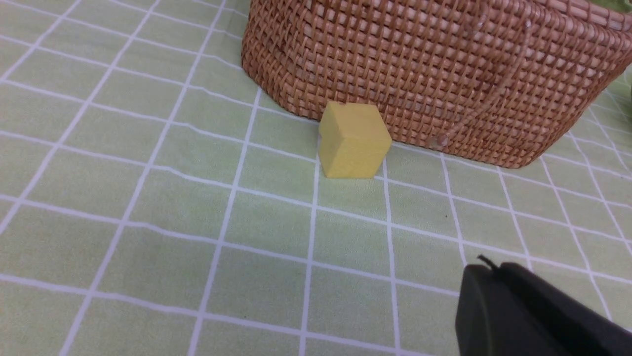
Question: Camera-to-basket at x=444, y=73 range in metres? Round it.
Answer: About 0.28 metres.

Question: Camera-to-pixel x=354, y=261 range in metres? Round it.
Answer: About 0.24 metres.

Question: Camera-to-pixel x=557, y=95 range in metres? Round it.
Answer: About 0.29 metres.

